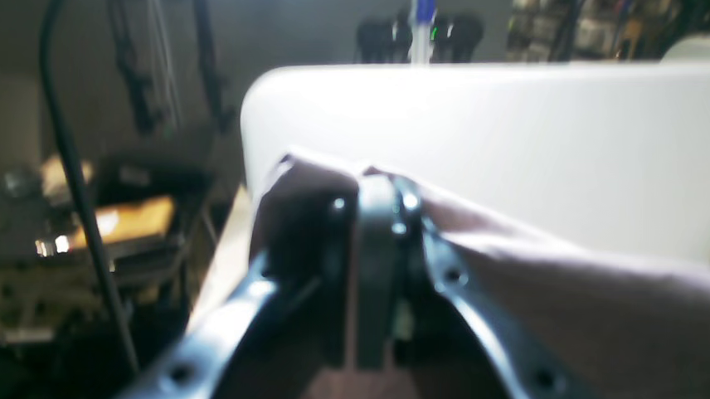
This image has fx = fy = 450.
Q1. which one closer to camera, pixel (360, 153) or pixel (172, 266)? Reply in plain English.
A1. Pixel (360, 153) is nearer the lens.

Q2. From this vantage point, how far off is pixel (372, 115), in cm? No need to be exact. Reply in plain English.
A2. That's 61cm.

Q3. Depth estimate for pixel (516, 158), please. Measure in cm. No need to be exact. Reply in plain English.
A3. I'd estimate 64cm.

Q4. Range to pixel (510, 194), in cm? No need to be exact. Reply in plain English.
A4. Roughly 66cm from the viewpoint.

Q5. How far is pixel (516, 158) from pixel (372, 115), in cm? No need to be exact. Reply in plain English.
A5. Approximately 21cm.

Q6. Which is more close to camera, pixel (508, 76) or pixel (347, 7)? Reply in plain English.
A6. Pixel (508, 76) sits closer.

